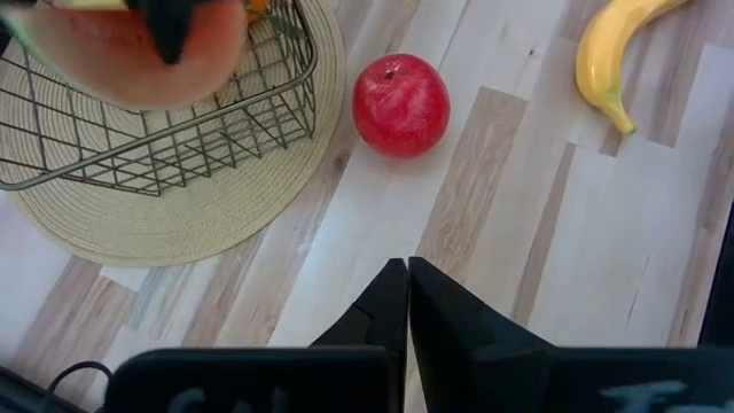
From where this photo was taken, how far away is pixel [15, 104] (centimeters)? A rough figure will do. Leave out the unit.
38

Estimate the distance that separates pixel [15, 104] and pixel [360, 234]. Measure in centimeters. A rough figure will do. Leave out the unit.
39

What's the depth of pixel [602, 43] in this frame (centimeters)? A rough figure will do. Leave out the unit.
32

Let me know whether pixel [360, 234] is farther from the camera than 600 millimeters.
no

